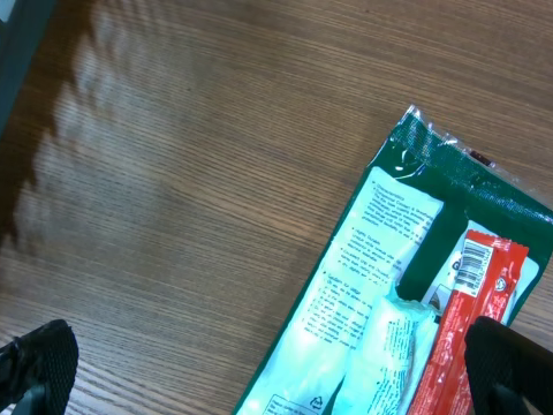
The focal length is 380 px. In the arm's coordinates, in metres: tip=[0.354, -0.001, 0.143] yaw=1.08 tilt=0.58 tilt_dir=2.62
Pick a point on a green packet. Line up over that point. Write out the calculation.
Green packet: at (436, 191)
Where the gripper would land: (267, 288)
Offset right in the image ≈ 0.111 m
Offset up in the image ≈ 0.065 m
Image right, in the arm's axes = (cos(yaw), sin(yaw)) = (cos(1.08), sin(1.08)) = (0.471, 0.882)
Image up, in the arm's axes = (-sin(yaw), cos(yaw)) = (-0.882, 0.471)
Move = offset right × image right + offset up × image up = 0.111 × (0.471, 0.882) + 0.065 × (-0.882, 0.471) = (-0.005, 0.129) m
New position = tip + move = (0.354, -0.001) + (-0.005, 0.129) = (0.349, 0.128) m
Length of the move = √((-0.005)² + 0.129²) = 0.129 m
Lined up before moving (within 0.02 m)? 0.129 ≥ 0.02, so no
